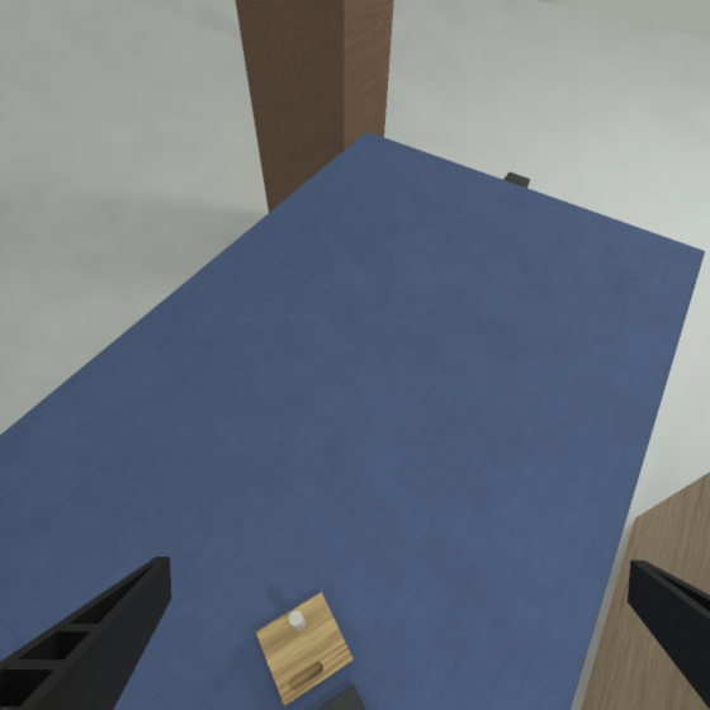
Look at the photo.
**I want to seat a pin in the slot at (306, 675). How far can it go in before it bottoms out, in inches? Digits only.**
0.3

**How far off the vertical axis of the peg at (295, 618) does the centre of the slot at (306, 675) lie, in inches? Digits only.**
1.5

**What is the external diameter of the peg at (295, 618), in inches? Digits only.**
0.4

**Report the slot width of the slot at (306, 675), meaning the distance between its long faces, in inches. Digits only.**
0.4

